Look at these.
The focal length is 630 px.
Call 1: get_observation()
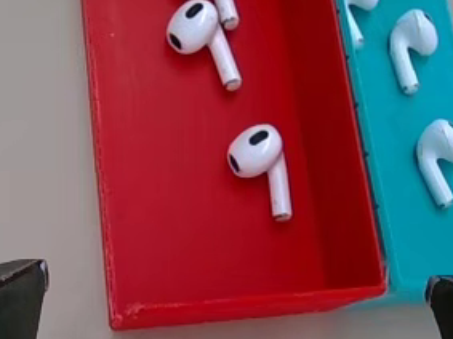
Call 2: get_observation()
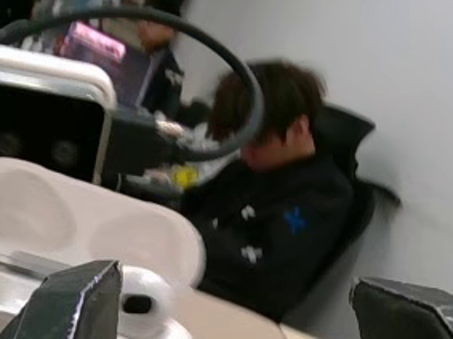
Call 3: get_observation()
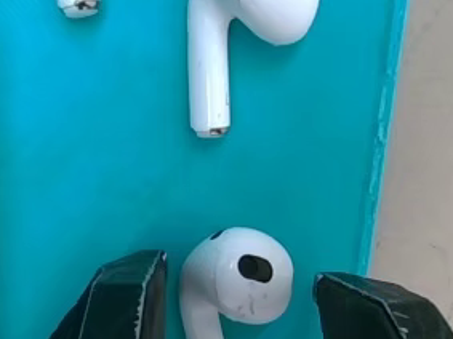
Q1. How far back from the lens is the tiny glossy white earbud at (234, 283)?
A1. Roughly 9.7 cm.

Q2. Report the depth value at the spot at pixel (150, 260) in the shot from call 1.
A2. It's roughly 18.7 cm from the lens.

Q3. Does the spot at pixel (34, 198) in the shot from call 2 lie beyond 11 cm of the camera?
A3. yes

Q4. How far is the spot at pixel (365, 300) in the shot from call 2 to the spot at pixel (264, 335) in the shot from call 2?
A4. I get 66.6 cm.

